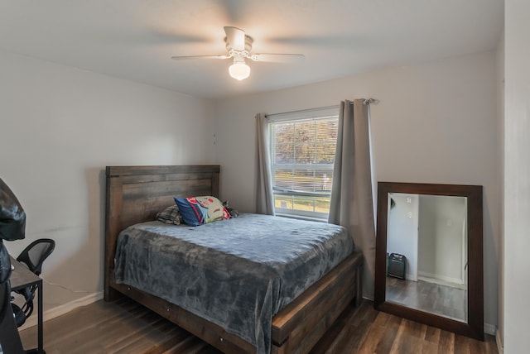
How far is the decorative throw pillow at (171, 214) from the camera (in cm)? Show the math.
Endpoints: (156, 217), (181, 217)
True size ~ 28.4 cm
Size in the image = 181 - 156 = 25 px
Focal length ~ 270 px
Depth = focal length * true size / size in the image = 270 * 28.4 / 25 = 306.7 cm
